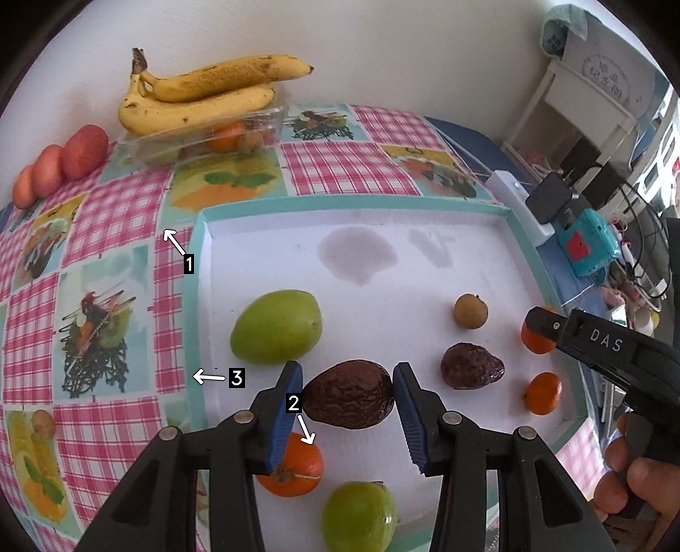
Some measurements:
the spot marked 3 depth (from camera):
11.5 cm
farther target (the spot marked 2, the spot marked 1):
the spot marked 1
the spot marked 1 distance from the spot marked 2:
18.5 cm
